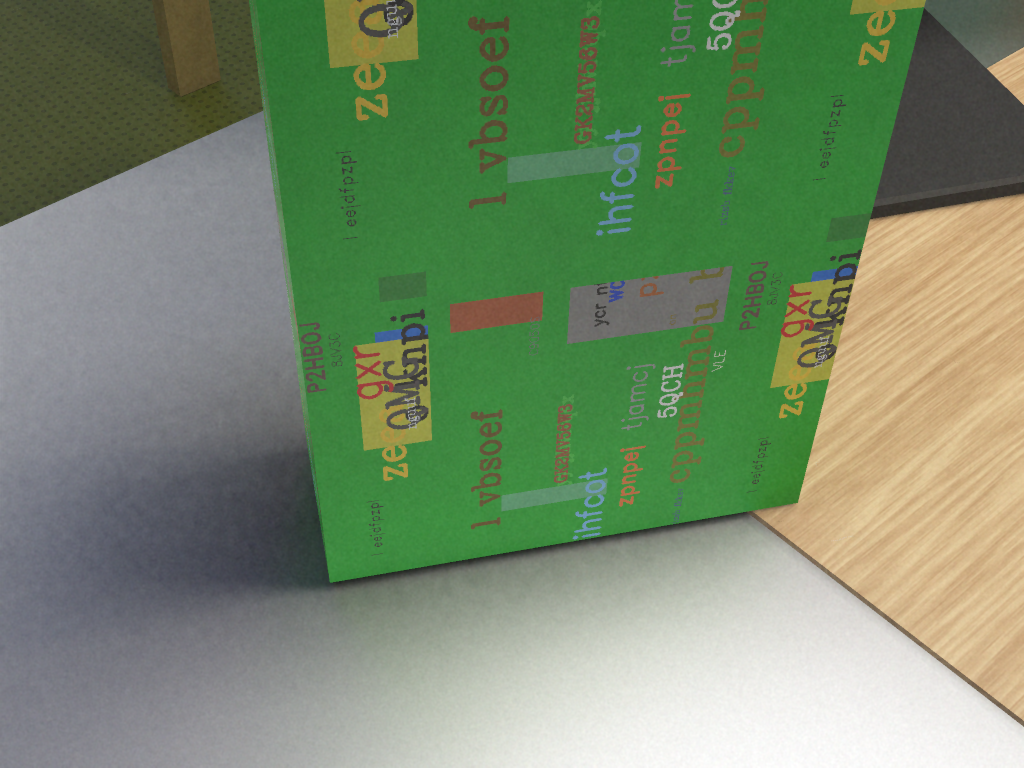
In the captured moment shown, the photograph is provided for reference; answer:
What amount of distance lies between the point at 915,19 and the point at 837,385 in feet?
0.61

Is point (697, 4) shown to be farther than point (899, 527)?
No

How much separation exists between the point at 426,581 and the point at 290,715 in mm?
61

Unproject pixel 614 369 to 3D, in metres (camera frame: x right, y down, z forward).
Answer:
(0.029, -0.004, 0.374)

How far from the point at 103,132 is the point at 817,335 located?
1.99 metres

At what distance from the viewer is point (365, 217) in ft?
1.04

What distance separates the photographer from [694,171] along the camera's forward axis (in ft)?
1.09

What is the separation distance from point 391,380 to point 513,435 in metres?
0.04

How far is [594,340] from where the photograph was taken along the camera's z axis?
36.4cm

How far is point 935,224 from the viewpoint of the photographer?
55.0 centimetres

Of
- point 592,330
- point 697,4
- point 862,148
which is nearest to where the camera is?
point 697,4

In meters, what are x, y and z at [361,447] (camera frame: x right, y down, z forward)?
(-0.042, 0.018, 0.372)

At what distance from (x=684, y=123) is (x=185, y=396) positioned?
0.23 meters

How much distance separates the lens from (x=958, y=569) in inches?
16.51

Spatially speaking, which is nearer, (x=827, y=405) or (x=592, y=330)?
(x=592, y=330)

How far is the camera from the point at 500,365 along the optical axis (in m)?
0.36

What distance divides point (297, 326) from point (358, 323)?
1.6 centimetres

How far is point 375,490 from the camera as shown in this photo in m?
0.39

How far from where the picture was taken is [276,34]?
0.920ft

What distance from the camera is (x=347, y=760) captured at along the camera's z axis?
37.0cm

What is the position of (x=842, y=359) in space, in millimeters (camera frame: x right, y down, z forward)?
(122, -9, 489)

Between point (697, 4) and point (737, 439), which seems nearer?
point (697, 4)

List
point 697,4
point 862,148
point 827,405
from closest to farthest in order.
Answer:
point 697,4
point 862,148
point 827,405
